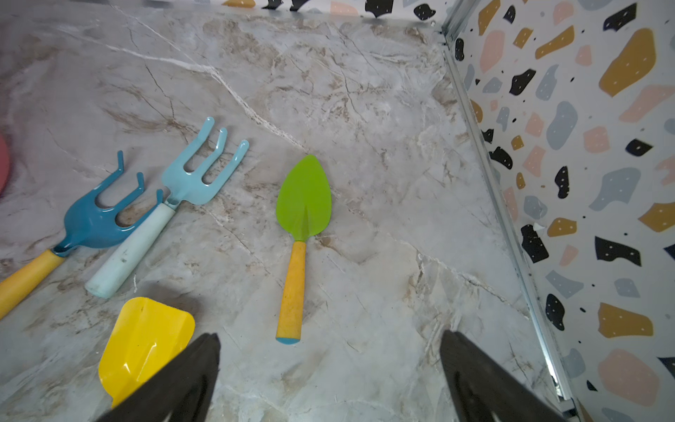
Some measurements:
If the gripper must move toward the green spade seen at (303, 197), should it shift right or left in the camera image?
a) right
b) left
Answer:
b)
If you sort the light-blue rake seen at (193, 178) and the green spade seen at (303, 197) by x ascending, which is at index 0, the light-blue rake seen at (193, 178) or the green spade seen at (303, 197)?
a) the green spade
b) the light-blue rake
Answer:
b)
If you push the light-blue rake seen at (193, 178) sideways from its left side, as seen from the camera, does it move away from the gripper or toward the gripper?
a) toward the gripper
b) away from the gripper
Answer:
a)
